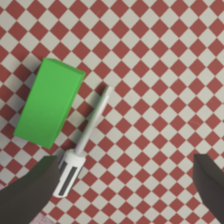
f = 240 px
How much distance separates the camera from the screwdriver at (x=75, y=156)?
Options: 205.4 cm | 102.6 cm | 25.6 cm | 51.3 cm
25.6 cm
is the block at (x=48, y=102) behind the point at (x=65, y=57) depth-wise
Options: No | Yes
No
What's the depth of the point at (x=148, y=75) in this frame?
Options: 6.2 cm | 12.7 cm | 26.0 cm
26.0 cm
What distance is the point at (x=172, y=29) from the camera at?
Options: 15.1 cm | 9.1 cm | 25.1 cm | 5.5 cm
25.1 cm
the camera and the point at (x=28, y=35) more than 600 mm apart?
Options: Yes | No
No
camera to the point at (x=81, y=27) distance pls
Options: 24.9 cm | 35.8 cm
24.9 cm
